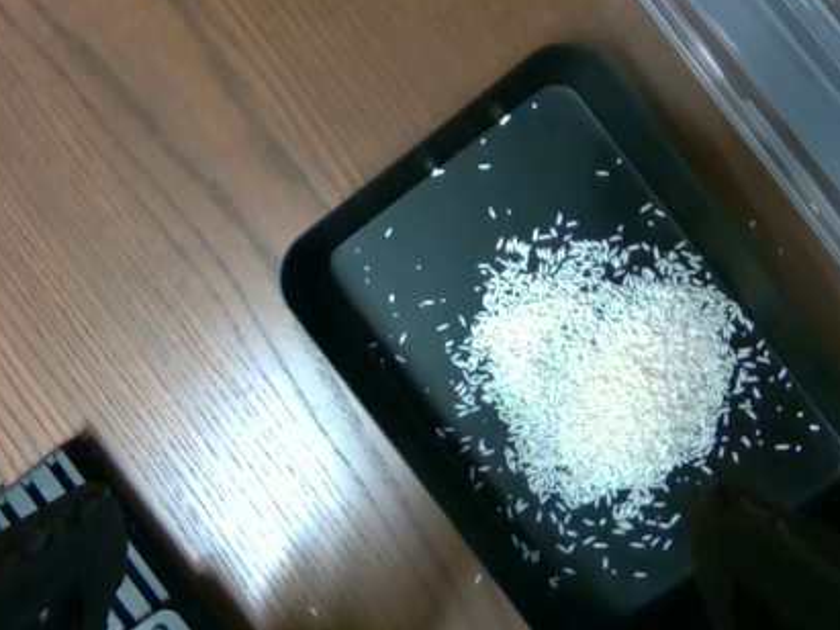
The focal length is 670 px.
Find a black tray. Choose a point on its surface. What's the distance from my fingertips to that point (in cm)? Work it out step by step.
Where the fingertips would meet: at (394, 516), depth: about 9.5 cm
Black tray: at (552, 148), depth: about 34.2 cm
Forward = object depth - fingertip depth = 34.2 - 9.5 = 24.7 cm
Right of the fingertips: about 7.9 cm
Down from the fingertips: about -10.2 cm
Total distance = sqrt(forward^2 + right^2 + down^2) = sqrt(24.7^2 + 7.9^2 + (-10.2)^2) = 27.9 cm
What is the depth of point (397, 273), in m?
0.35
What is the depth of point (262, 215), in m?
0.36
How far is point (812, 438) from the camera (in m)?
0.34
